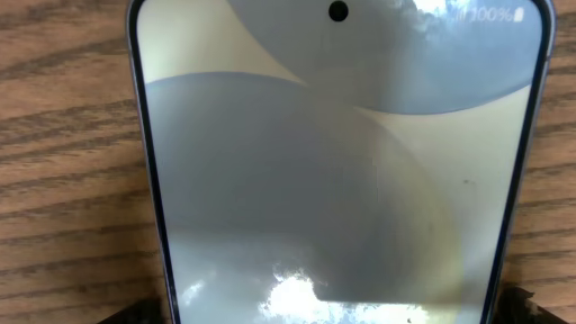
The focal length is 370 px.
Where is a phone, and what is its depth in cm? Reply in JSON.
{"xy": [338, 99], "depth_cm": 6.7}
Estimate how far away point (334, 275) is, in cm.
8.2
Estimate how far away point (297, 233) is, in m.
0.078
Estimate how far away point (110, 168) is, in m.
0.081
